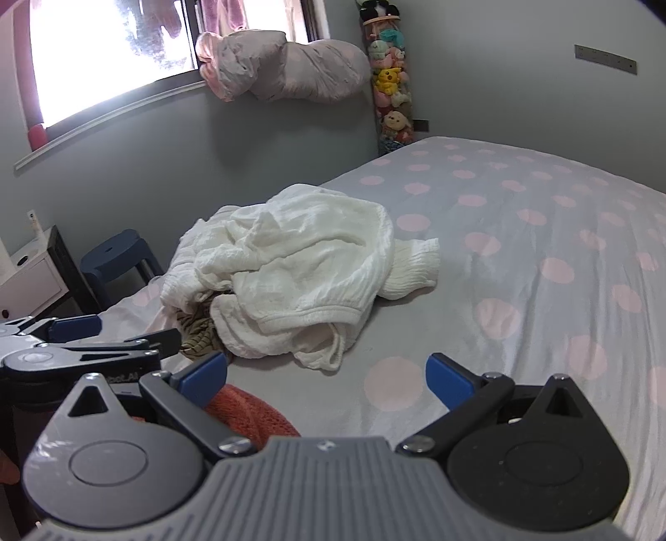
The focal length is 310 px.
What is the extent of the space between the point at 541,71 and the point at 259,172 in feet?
5.636

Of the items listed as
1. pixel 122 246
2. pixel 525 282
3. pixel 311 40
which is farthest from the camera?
pixel 311 40

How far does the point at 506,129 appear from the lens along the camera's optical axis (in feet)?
4.890

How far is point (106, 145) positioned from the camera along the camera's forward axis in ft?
3.153

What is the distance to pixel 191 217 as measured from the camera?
4.490 feet

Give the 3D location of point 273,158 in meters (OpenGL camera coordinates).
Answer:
(-0.292, 0.645, -1.551)

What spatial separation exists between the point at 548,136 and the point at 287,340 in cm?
185.5

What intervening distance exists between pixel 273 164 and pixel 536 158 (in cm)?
126.7

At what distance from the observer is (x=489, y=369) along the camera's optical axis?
314mm

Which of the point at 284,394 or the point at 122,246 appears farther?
the point at 122,246

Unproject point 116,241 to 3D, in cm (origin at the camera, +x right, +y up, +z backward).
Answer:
(-81.1, 14.6, -98.1)

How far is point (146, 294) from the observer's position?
23.16 inches

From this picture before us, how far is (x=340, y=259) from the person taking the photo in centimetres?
45.0

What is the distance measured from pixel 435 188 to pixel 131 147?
1204 mm

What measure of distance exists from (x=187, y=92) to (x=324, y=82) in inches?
29.13

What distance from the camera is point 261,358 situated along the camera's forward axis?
15.13 inches

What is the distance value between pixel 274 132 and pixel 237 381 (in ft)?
4.770

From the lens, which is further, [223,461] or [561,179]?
[561,179]

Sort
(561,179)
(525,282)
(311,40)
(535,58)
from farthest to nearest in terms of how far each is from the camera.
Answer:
(311,40) > (535,58) > (561,179) > (525,282)

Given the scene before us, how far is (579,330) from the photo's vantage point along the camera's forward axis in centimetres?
31.4

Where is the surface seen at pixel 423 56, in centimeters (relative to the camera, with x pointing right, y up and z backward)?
(63.0, 147.3, -158.4)

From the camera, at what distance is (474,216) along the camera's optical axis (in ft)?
1.938

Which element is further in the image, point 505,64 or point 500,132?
point 500,132
